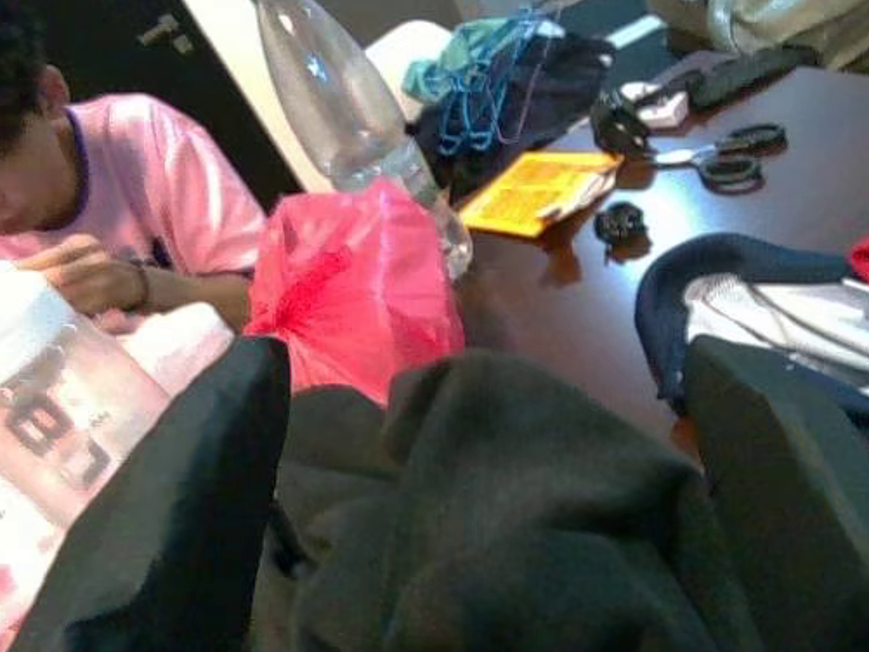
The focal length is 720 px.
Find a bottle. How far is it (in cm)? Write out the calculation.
Position in the image: (340, 108)
Edge pixels: (303, 148), (391, 95)
Apparent size = √((391 - 303)² + (148 - 95)²) = 103 px
Physical size ≈ 7.4 cm
Depth = focal length × physical size / apparent size = 720 × 7.4 / 103 = 51.7 cm
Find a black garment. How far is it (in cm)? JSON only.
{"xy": [144, 597], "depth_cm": 6.4}
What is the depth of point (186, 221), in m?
0.826
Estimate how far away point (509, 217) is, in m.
0.615
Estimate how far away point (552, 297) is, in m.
0.503
